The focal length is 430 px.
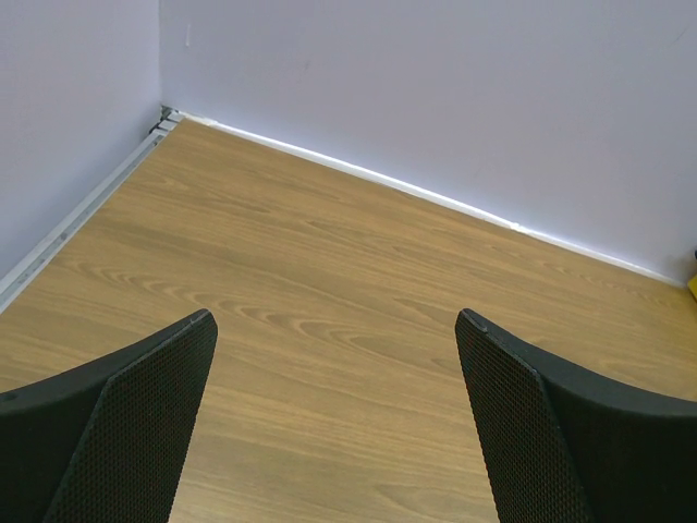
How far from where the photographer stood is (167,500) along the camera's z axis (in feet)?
0.367

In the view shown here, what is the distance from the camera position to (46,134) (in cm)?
43.5

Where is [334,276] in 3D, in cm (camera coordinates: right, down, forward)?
(-2.0, 1.1, 51.8)

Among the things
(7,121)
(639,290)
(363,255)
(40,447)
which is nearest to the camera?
(40,447)

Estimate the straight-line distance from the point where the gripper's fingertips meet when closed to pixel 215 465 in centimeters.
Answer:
25.7

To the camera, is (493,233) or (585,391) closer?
(585,391)

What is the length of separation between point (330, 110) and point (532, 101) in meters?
0.290

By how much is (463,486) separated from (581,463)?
0.366 metres

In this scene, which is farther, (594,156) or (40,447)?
(594,156)

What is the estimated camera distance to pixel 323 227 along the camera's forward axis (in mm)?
573

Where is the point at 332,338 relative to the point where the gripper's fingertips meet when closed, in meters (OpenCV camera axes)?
(-0.014, 0.057, 0.306)

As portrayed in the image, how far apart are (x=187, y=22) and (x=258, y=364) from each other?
19.13 inches

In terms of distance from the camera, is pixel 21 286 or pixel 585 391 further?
pixel 21 286

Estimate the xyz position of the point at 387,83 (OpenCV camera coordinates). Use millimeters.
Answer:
(51, -261, 604)

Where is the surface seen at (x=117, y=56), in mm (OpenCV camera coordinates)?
(-286, -257, 515)

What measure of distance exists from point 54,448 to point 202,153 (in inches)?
23.16

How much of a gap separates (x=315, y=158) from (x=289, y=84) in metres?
0.116

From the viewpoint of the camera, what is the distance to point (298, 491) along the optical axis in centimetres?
34.4

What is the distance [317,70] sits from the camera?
606 millimetres

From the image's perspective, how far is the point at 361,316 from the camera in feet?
1.595

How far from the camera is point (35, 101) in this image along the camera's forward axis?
0.405 m

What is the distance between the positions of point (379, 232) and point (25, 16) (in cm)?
43.1

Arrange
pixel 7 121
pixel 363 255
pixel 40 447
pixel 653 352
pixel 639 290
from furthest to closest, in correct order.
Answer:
1. pixel 639 290
2. pixel 653 352
3. pixel 363 255
4. pixel 7 121
5. pixel 40 447

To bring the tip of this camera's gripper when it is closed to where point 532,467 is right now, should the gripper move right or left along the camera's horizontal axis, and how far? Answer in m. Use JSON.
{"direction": "right", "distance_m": 0.044}

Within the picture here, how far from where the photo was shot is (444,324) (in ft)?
1.697

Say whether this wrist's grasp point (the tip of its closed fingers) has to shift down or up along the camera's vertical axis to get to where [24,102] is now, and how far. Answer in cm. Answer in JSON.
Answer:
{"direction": "up", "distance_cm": 17.1}

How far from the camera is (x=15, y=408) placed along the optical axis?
0.068m
